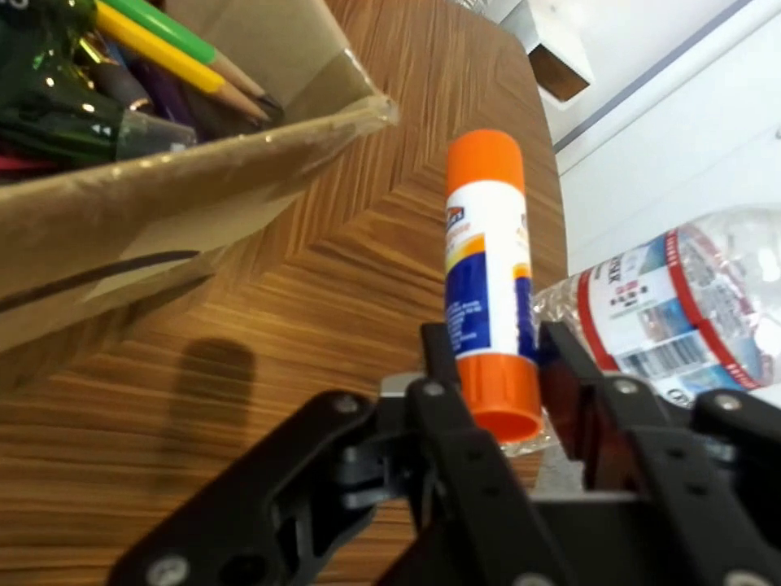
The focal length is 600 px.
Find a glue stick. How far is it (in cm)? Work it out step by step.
Pixel: (486, 234)
Endpoints: (445, 289), (530, 283)
Size in pixels = sqrt((530 - 445)**2 + (289 - 283)**2) = 85 px
True size ~ 2.5 cm
Depth = focal length * true size / size in pixels = 600 * 2.5 / 85 = 17.6 cm
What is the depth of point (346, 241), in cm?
29.4
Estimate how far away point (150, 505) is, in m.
0.180
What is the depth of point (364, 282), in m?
0.289
